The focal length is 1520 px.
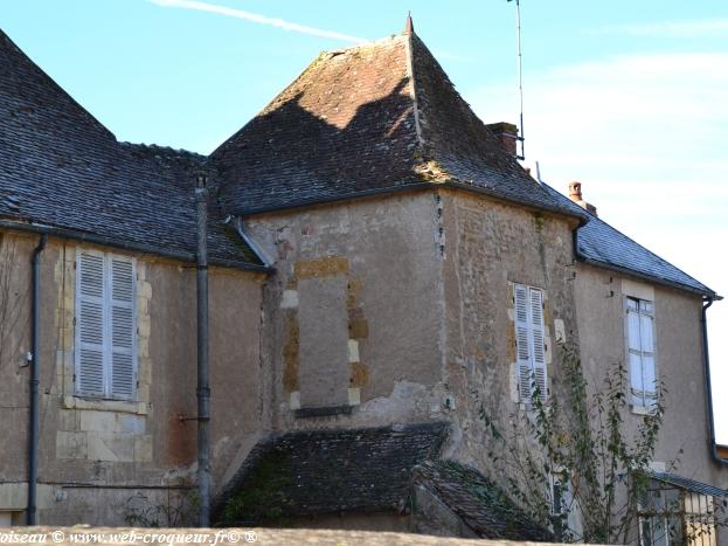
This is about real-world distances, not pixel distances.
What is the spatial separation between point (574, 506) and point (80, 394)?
610 centimetres

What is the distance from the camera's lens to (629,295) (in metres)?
20.4

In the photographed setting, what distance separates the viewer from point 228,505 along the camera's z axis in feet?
53.6

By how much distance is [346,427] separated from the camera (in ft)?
55.4

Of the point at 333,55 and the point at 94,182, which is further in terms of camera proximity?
the point at 333,55

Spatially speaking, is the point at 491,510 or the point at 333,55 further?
the point at 333,55

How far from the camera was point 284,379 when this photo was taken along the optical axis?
17.4 metres

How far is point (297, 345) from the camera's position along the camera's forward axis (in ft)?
57.1

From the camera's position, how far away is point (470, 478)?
15994 millimetres

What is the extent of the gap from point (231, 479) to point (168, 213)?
10.4ft

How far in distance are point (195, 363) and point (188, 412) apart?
0.54 metres

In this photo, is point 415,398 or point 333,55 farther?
point 333,55

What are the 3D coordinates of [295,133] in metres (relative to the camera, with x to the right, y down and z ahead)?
(-0.86, -1.73, 18.94)

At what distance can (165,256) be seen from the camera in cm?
1640

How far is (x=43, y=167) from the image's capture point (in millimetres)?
16458

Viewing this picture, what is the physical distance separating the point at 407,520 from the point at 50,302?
421 cm

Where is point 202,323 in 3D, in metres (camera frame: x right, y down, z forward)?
(-1.75, 0.54, 16.48)

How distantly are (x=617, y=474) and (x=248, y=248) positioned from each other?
5.43m

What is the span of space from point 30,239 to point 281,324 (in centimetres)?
352

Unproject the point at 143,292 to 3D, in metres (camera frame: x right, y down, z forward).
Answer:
(-2.35, 0.21, 16.20)

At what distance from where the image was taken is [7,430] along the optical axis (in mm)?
14559
